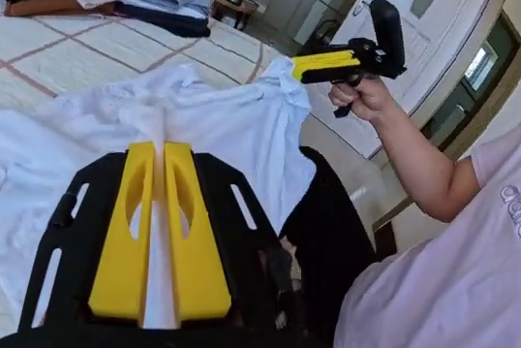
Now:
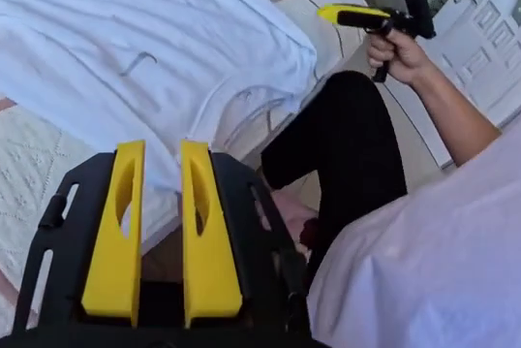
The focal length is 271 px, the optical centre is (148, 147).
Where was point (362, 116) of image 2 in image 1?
[324, 199]
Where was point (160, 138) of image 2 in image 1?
out of view
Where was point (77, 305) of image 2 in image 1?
on the gripper
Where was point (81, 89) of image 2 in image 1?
hidden
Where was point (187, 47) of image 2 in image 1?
hidden
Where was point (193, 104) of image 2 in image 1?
hidden
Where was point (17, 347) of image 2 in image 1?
on the gripper
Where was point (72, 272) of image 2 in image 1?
on the gripper
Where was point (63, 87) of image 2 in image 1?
out of view
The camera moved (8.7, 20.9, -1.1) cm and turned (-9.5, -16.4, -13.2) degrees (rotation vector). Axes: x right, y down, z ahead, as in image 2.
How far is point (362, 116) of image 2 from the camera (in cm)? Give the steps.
Match in image 1: (324, 199)
Lens distortion: too large to triangulate
Depth ≈ 45.0 cm
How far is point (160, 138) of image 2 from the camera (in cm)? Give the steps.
Match in image 1: out of view, so can't triangulate
Depth ≈ 26.0 cm
